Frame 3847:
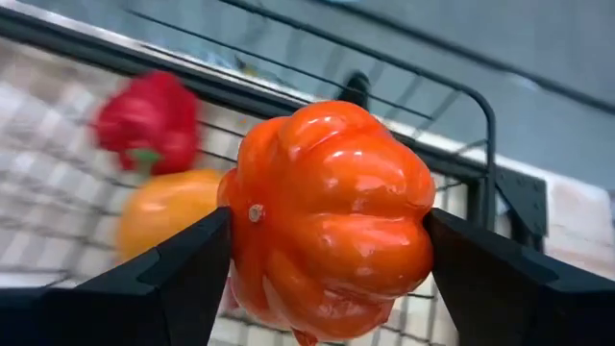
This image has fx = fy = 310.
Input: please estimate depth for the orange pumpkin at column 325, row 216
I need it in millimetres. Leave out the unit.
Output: 84
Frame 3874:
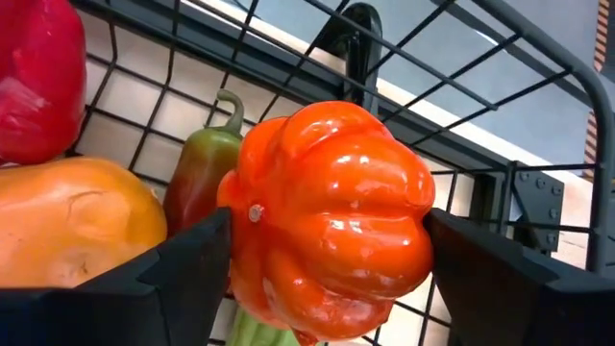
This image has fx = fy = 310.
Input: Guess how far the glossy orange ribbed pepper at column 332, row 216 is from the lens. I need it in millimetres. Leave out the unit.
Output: 87
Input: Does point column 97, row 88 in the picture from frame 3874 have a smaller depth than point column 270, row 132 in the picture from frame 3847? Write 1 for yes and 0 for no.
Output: 0
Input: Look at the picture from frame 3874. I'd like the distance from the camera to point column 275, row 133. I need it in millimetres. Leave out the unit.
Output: 107
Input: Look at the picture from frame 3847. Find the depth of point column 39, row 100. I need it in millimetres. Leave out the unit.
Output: 270
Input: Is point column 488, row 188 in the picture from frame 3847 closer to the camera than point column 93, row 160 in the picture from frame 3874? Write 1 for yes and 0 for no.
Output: 0
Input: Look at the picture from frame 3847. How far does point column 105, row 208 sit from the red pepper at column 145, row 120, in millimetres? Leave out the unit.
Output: 99
